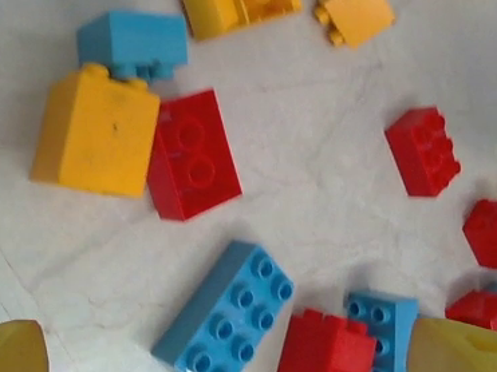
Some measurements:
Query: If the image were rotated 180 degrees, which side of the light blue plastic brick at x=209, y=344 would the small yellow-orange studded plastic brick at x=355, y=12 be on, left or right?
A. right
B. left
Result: B.
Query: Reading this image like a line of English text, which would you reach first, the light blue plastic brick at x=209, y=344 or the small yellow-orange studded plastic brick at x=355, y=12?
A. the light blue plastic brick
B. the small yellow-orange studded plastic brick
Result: A.
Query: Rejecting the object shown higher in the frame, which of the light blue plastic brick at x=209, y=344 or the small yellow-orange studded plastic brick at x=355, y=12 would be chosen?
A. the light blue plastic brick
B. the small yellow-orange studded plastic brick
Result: A.
